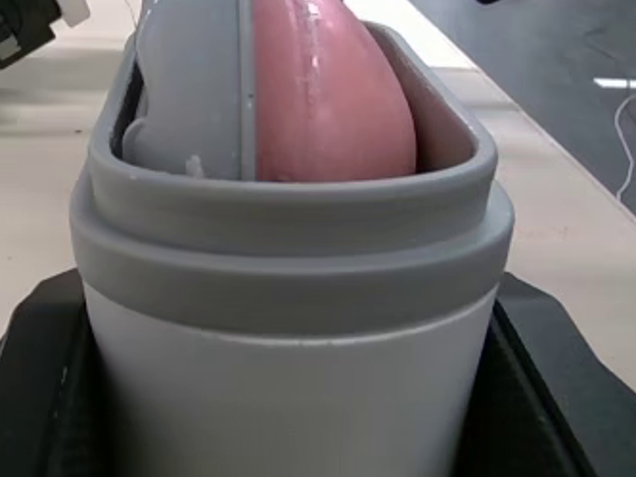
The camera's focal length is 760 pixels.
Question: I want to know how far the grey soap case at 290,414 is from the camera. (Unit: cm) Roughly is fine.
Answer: Maybe 7 cm.

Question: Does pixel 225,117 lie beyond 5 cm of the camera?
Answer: Yes

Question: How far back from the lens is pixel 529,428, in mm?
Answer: I'd say 69 mm.

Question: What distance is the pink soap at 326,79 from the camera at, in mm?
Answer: About 73 mm.

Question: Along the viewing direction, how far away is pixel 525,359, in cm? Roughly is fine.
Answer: 7 cm, roughly.

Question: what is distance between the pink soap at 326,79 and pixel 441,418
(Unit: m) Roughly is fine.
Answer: My estimate is 0.03 m.

